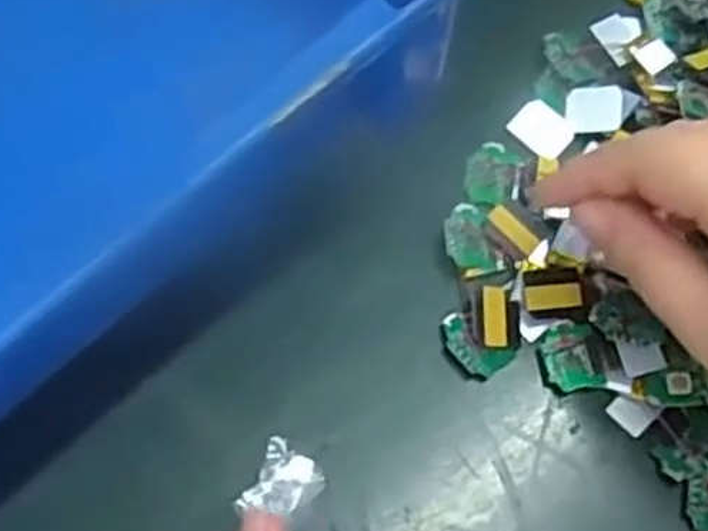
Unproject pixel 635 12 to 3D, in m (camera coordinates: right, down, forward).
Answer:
(0.114, -0.102, 0.398)

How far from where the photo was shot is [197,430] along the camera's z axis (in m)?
0.33

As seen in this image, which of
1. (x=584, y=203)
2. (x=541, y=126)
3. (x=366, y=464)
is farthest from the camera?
(x=541, y=126)

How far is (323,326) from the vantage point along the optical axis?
0.34 meters

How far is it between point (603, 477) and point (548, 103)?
0.14 meters

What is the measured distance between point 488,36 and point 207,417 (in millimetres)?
188

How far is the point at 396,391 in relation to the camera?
0.34m

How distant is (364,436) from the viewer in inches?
13.26

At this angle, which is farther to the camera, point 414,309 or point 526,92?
point 526,92

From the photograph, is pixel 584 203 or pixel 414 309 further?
pixel 414 309

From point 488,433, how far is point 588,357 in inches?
1.72

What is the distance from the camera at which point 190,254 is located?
13.19 inches

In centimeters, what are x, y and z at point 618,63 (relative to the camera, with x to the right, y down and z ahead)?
(10.4, -8.0, 38.8)

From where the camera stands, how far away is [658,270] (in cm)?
29.0

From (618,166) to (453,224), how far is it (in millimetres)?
80

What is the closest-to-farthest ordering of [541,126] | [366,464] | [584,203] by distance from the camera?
[584,203] < [366,464] < [541,126]

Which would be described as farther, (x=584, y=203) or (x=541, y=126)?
(x=541, y=126)

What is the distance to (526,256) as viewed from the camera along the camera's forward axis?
35.4cm

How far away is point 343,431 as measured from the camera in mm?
336

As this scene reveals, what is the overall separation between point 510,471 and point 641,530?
0.05 metres

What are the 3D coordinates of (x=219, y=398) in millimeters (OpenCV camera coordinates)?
(-47, 46, 334)

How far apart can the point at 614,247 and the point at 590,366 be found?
0.06 metres

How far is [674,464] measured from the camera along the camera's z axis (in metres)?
0.33
